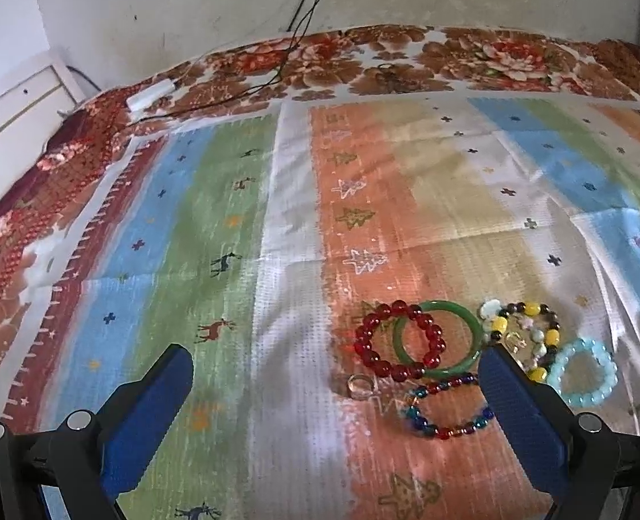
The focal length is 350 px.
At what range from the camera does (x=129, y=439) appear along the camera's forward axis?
0.068 metres

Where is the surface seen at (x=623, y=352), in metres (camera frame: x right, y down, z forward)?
(0.256, 0.081, 0.208)

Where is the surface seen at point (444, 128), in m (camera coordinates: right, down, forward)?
(0.198, -0.209, 0.509)

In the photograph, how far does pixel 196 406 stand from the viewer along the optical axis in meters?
0.241

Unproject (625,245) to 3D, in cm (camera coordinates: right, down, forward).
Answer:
(34.0, -1.3, 28.4)

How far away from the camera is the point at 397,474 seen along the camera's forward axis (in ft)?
0.631

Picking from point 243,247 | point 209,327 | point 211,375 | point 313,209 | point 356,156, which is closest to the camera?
point 211,375

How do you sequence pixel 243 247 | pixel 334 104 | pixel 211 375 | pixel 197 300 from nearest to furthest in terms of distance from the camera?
pixel 211 375, pixel 197 300, pixel 243 247, pixel 334 104

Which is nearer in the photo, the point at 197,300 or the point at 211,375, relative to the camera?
the point at 211,375

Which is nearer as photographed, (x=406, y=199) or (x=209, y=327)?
(x=209, y=327)

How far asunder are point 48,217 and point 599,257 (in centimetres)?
80.5

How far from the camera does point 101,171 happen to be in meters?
0.583

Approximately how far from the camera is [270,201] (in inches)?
16.76

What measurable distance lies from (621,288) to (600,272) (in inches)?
1.18

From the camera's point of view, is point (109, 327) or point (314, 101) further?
point (314, 101)

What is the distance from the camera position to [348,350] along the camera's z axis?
26.8cm

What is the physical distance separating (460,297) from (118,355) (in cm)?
31.5

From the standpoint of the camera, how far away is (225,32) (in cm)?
82.1

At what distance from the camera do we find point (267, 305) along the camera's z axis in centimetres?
30.7

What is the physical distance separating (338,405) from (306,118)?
0.498 metres

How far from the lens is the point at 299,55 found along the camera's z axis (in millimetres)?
806

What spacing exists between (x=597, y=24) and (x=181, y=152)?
1297 millimetres

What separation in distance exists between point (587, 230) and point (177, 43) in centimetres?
107.4
